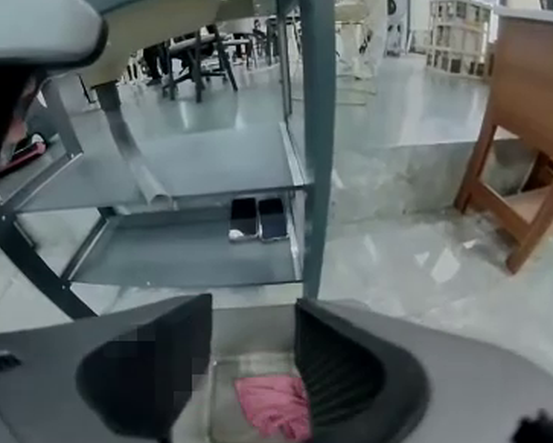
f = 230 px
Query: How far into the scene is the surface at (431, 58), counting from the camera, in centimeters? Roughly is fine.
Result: Approximately 211 centimeters
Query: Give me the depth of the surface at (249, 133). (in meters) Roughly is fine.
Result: Approximately 0.50 meters
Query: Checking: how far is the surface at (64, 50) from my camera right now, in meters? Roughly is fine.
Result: Approximately 0.05 meters
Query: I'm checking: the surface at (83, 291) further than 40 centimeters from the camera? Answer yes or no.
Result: Yes
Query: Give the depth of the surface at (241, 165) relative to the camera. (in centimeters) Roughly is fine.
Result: Approximately 38 centimeters
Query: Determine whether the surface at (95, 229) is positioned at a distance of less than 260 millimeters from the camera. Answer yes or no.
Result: No
